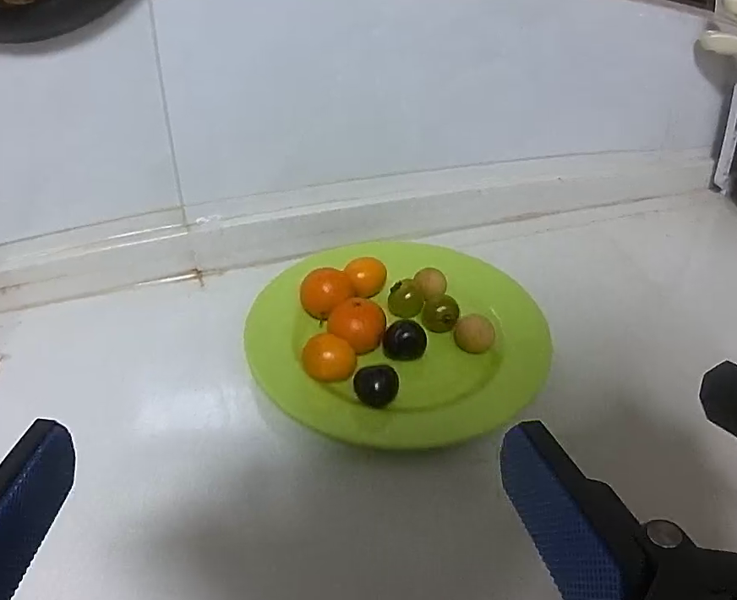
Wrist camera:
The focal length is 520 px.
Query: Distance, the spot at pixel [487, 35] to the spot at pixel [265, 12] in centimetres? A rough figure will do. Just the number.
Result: 20
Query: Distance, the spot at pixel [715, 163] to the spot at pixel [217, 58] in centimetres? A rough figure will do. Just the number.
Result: 69
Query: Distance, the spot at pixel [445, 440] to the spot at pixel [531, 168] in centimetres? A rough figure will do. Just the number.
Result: 35
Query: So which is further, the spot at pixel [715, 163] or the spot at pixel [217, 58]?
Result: spot at pixel [715, 163]
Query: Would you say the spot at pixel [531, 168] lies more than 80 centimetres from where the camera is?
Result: no
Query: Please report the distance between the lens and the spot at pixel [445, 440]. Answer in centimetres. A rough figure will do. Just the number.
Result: 29
